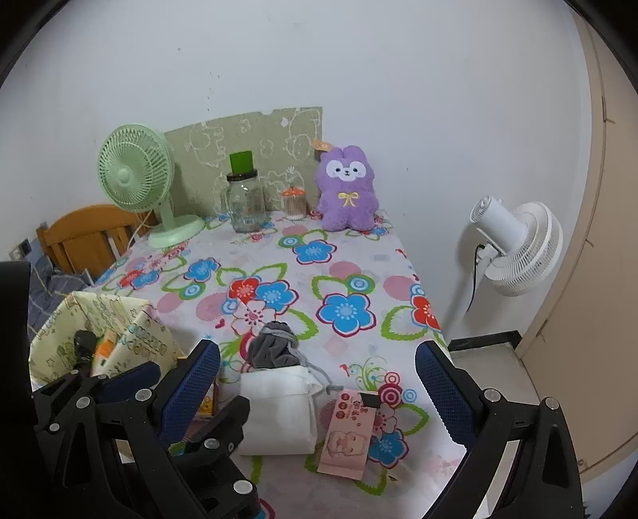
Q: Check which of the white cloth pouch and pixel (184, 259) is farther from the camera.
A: pixel (184, 259)
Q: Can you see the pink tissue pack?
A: yes
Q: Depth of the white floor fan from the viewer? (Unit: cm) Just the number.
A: 49.0
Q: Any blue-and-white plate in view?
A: no
